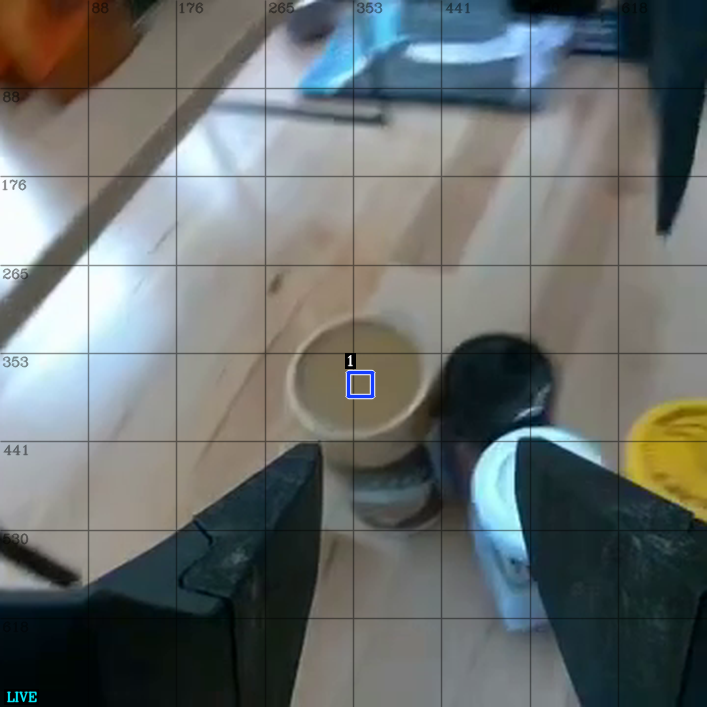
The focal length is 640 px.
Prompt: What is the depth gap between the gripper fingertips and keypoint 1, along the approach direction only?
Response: 13.1 cm

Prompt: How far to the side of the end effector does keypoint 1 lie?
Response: 0.8 cm left

